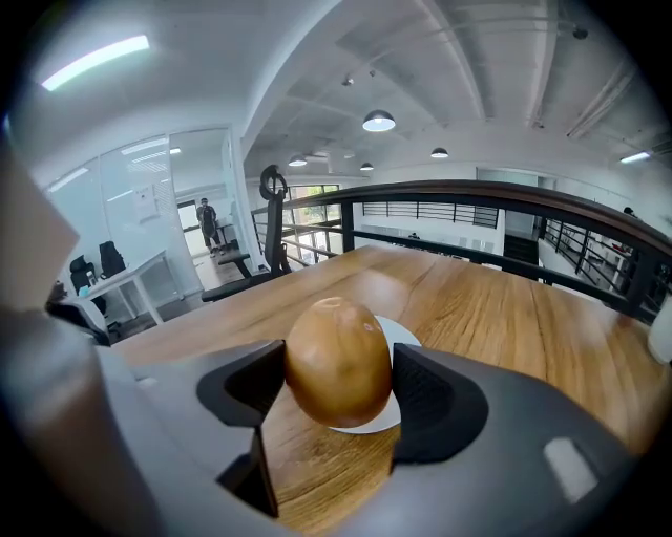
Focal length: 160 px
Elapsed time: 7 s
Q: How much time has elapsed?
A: 7 s
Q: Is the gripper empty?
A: No, it isn't.
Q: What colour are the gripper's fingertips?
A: Black
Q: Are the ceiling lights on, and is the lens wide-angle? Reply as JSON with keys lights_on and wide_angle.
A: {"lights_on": true, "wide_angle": true}
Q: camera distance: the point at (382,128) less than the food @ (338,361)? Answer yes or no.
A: no
